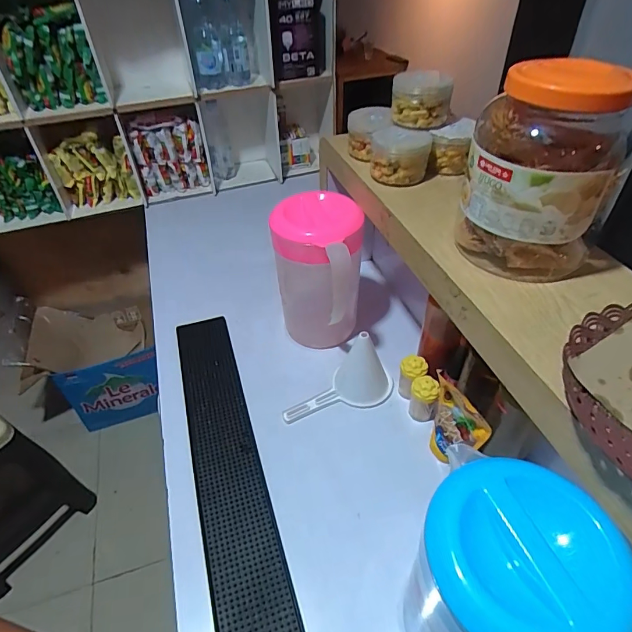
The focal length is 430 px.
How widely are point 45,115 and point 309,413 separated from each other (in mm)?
927

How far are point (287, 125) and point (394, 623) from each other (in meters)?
1.367

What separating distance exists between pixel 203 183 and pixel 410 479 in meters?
1.020

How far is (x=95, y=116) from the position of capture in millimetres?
1025

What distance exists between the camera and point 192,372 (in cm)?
78.0

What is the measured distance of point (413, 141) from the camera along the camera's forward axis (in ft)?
2.149

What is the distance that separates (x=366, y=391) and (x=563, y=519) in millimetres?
426

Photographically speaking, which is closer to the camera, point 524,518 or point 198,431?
point 524,518

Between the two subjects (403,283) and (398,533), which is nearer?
(398,533)

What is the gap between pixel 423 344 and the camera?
2.377 feet

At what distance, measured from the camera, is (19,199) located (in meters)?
1.135

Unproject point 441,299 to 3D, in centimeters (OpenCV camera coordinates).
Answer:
(15.4, -2.0, 52.4)

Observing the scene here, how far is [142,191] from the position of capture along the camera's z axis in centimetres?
120.2

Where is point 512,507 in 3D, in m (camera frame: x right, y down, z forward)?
(0.154, 0.150, 0.337)

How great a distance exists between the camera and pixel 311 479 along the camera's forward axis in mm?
641

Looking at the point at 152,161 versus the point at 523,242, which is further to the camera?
the point at 152,161

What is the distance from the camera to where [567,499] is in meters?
0.339

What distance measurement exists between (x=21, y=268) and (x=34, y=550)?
0.882 metres

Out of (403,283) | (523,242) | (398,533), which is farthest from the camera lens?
(403,283)

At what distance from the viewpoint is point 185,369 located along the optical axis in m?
0.792

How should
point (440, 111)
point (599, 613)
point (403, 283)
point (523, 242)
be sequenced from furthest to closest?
point (403, 283) > point (440, 111) > point (523, 242) > point (599, 613)

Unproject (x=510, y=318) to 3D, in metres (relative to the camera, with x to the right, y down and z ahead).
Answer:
(0.208, 0.003, 0.460)

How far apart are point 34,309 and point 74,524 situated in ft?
2.358
